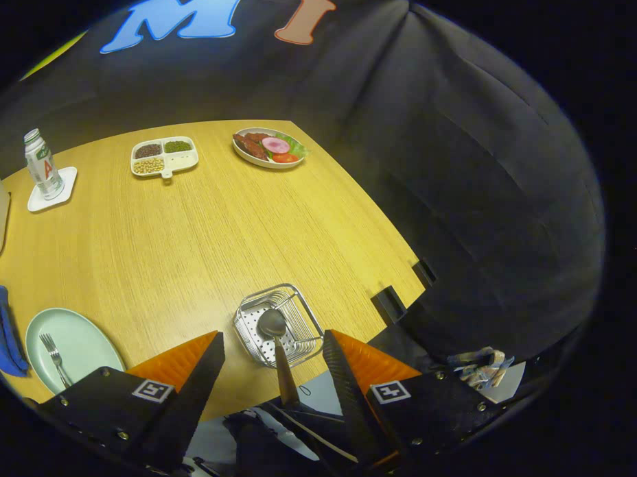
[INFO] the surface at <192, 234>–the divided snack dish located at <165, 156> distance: 262 millimeters
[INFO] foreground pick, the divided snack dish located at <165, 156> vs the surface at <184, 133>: the divided snack dish located at <165, 156>
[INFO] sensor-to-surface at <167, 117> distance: 449 millimeters
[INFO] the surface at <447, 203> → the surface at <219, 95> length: 832 millimeters
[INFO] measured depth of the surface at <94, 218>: 239 millimeters
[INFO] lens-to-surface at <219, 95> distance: 493 millimeters
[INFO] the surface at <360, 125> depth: 741 millimeters
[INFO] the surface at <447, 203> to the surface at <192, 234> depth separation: 310 millimeters
